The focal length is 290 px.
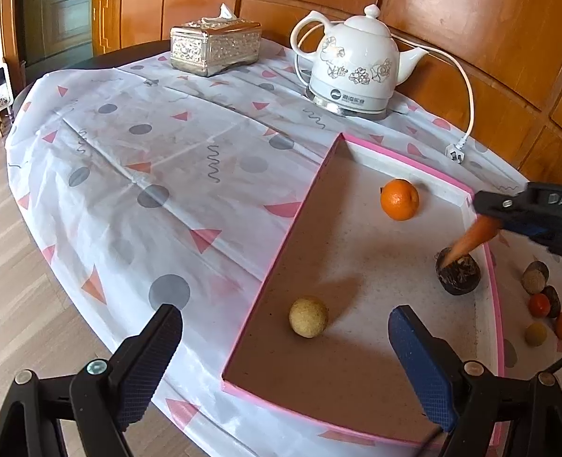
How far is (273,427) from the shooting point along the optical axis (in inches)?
5.84

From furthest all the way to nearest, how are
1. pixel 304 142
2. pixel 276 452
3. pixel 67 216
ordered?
pixel 304 142 → pixel 67 216 → pixel 276 452

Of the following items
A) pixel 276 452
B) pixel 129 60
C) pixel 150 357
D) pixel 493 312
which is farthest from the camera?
pixel 129 60

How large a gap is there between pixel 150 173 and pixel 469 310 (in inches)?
13.09

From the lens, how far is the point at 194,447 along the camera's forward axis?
14.8cm

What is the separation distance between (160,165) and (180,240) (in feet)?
0.353

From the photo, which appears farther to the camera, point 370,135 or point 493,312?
point 370,135

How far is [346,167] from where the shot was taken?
324mm

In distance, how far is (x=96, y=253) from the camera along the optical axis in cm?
20.6

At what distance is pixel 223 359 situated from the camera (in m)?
0.166

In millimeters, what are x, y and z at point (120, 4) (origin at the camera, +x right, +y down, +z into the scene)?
(-715, -988, 834)

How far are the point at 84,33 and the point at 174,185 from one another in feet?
13.451

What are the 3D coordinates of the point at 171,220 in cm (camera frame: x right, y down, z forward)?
(-9.2, -0.7, 23.0)

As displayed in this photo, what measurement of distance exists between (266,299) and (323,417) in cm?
8.8

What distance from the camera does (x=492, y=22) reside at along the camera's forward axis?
0.307 meters

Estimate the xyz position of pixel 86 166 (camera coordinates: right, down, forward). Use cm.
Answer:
(-21.3, -6.7, 25.9)

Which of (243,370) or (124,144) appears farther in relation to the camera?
(124,144)

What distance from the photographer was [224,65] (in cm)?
50.2

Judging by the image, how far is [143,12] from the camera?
79.2cm

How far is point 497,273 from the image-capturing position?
10.10 inches

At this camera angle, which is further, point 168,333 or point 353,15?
point 353,15

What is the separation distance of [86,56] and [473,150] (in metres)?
3.522

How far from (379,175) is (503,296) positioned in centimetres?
20.4
